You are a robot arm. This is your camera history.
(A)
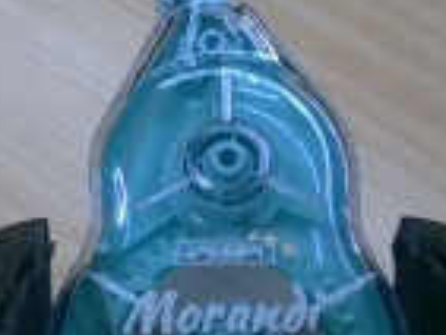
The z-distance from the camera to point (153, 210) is 8.6 cm.
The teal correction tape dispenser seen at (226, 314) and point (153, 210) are 1.6 cm apart.
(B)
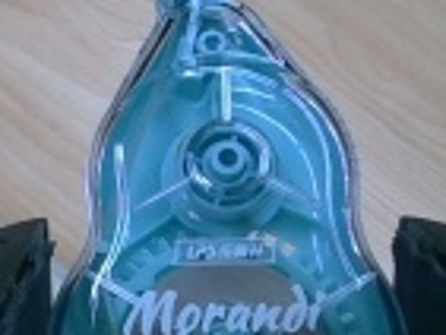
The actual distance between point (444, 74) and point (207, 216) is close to 28.0 cm.
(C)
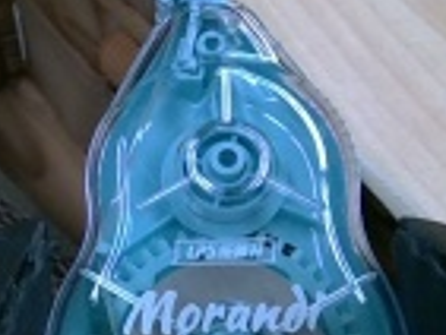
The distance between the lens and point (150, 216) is 8.7 cm.
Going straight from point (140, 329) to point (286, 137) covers 3.1 cm.
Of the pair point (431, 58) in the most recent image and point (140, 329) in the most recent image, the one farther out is point (431, 58) in the most recent image.
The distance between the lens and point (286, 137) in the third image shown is 9.1 cm.
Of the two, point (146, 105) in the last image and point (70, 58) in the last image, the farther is point (70, 58) in the last image.
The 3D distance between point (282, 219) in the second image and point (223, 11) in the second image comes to 3.0 cm.
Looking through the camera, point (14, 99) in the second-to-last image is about 30.9 cm away.
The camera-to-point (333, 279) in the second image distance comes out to 8.6 cm.
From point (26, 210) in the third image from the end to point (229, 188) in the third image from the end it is 15.4 cm.
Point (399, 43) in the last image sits 26.8 cm from the camera.
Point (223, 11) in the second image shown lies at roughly 9.6 cm from the camera.
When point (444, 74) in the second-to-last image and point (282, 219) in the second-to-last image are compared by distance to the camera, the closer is point (282, 219) in the second-to-last image.
